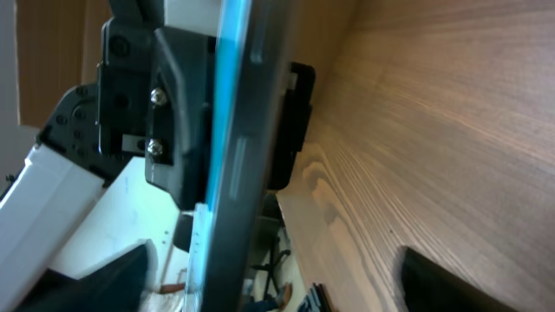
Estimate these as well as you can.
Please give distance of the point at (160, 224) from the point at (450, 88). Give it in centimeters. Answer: about 261.0 centimeters
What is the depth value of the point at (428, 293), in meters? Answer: about 0.074 meters
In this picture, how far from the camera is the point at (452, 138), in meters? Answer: about 0.342 meters
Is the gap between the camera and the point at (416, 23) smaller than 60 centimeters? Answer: yes
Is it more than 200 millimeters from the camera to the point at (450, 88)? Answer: yes
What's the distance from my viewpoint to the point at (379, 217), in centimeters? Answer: about 42.8 centimeters
